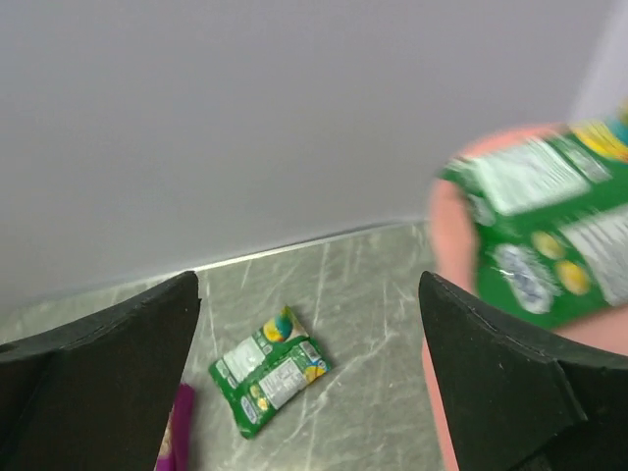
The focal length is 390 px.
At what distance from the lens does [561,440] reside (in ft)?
0.21

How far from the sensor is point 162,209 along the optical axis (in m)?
0.61

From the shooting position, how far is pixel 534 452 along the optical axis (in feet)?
0.23

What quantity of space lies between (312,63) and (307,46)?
0.80 inches

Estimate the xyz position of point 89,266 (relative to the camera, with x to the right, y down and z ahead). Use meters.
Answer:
(-0.438, 0.062, 0.722)

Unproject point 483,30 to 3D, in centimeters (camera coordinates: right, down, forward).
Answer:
(17.5, -22.0, 41.4)

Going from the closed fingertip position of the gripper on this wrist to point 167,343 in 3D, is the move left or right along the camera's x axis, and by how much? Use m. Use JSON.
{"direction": "left", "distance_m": 0.043}

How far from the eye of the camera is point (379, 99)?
47.9cm

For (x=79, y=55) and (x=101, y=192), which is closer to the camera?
(x=79, y=55)

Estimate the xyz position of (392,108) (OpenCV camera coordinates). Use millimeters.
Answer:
(91, -161, 494)

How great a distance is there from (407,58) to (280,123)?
172 mm

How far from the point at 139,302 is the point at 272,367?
1.679 ft

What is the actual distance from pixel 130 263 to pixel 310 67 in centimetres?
52.0

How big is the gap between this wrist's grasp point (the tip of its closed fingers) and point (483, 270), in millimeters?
143

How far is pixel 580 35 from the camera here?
42.7 centimetres

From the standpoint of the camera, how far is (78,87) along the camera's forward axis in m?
0.42

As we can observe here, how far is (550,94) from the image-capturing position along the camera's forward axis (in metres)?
0.49

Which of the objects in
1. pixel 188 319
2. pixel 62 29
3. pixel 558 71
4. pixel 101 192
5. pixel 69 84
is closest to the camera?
pixel 188 319

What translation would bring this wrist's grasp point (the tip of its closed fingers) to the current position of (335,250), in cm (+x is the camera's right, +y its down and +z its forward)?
(3.0, 1.3, 56.2)

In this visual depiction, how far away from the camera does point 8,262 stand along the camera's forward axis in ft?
2.24

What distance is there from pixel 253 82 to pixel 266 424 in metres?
0.47

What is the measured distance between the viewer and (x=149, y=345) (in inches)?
4.21

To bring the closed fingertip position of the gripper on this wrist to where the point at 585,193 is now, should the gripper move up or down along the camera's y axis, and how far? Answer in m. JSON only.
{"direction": "up", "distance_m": 0.043}

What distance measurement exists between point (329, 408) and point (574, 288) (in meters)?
0.43

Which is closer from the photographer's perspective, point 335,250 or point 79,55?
point 79,55

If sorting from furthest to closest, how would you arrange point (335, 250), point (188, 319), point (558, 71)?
1. point (335, 250)
2. point (558, 71)
3. point (188, 319)

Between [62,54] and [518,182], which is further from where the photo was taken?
[62,54]
